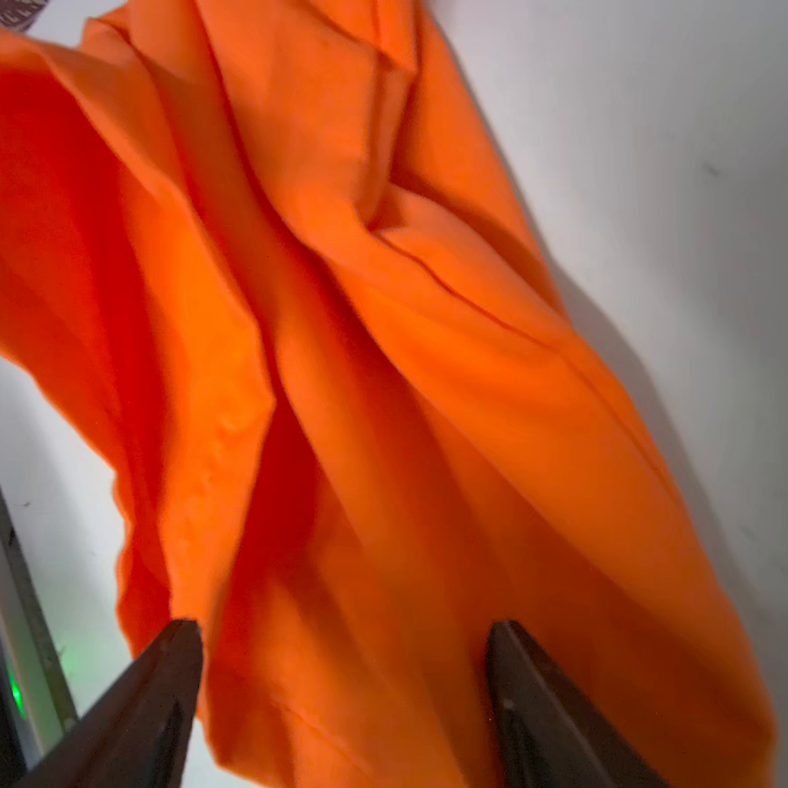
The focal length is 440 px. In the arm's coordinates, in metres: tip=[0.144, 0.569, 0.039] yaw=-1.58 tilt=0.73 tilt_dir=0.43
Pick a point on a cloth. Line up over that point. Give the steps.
Cloth: pixel (209, 209)
Going straight down, the gripper lands at: (376, 609)
Gap right in the image: about -0.027 m
Gap up in the image: about 0.092 m
Image right, in the arm's axes = (cos(yaw), sin(yaw)) = (cos(-1.58), sin(-1.58)) = (-0.009, -1.000)
Image up, in the arm's axes = (-sin(yaw), cos(yaw)) = (1.000, -0.009)
Move = gap right * image right + gap up * image up = -0.027 * (-0.009, -1.000) + 0.092 * (1.000, -0.009) = (0.092, 0.026) m
Goal = tip + move = (0.144, 0.569) + (0.092, 0.026) = (0.236, 0.595) m
Length of the move = sqrt(0.092^2 + 0.026^2) = 0.096 m
Lined up to begin with (within 0.02 m)? 0.096 >= 0.02, so no
